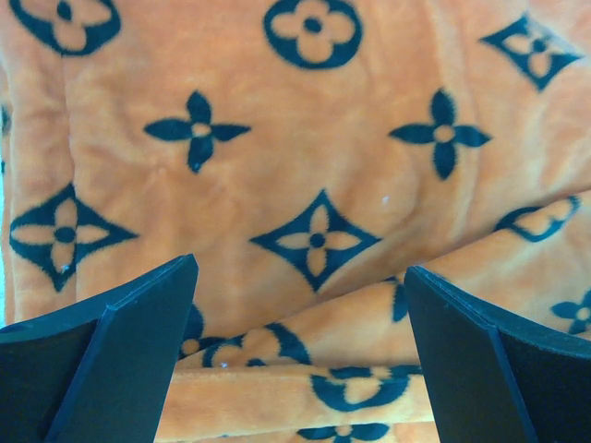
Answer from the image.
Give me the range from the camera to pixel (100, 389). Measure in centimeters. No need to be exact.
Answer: 8 centimeters
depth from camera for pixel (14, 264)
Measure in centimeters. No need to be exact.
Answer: 19 centimeters
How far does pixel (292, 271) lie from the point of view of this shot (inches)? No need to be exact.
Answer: 9 inches
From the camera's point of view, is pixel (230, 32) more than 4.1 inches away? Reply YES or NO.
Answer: YES
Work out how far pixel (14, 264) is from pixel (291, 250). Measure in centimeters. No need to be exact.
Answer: 15 centimeters
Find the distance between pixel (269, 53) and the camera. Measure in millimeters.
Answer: 215 millimeters
